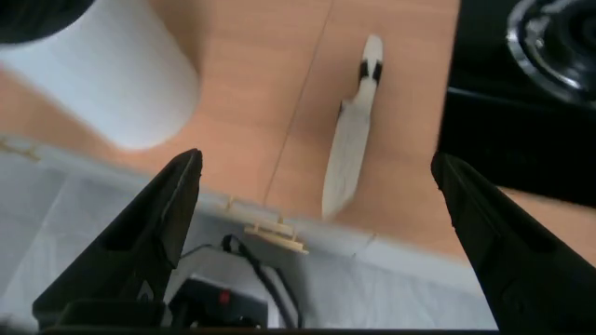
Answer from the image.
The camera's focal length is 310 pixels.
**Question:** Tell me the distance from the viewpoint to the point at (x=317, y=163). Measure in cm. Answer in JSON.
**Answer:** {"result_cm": 42.6}

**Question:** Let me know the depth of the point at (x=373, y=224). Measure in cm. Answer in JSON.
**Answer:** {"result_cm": 39.4}

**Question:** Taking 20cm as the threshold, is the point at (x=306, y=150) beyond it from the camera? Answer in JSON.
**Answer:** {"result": true}

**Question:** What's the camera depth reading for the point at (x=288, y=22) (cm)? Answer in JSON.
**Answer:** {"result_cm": 52.7}

